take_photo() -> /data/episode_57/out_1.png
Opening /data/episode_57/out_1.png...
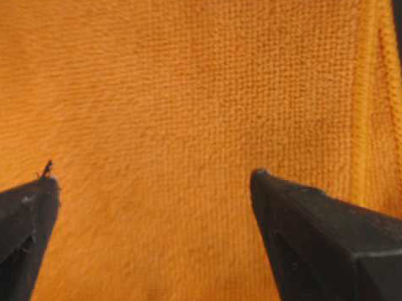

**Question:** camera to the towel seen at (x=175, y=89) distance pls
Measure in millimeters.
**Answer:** 187 millimetres.

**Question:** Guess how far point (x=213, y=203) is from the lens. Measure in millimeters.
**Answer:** 195 millimetres.

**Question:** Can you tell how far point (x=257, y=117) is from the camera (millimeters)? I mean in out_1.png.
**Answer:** 186 millimetres.

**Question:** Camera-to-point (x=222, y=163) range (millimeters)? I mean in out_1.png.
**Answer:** 191 millimetres.

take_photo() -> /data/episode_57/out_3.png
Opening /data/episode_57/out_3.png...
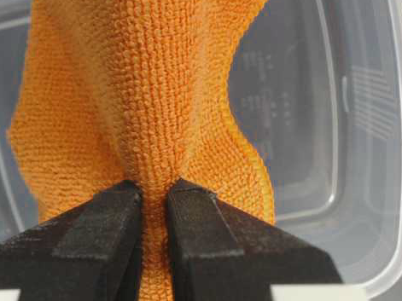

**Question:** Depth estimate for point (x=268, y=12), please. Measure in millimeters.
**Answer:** 264 millimetres.

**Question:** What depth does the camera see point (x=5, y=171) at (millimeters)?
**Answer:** 272 millimetres.

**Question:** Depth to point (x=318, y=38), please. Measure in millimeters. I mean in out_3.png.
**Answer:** 265 millimetres.

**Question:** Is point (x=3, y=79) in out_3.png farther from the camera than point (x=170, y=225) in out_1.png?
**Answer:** Yes.

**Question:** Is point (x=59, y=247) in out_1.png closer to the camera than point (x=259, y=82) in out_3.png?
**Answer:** Yes.

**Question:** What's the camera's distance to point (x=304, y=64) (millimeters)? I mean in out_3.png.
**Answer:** 268 millimetres.

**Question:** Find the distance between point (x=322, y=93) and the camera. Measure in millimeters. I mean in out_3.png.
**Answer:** 270 millimetres.

